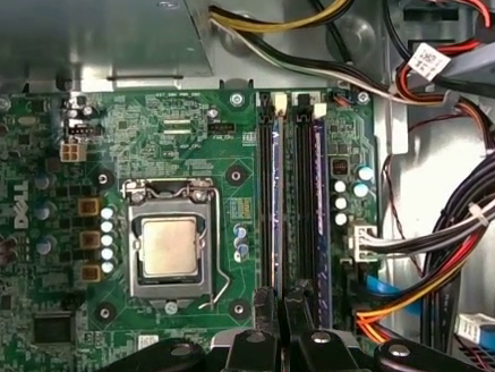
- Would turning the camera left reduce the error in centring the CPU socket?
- yes
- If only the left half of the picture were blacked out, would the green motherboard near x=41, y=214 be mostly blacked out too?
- yes
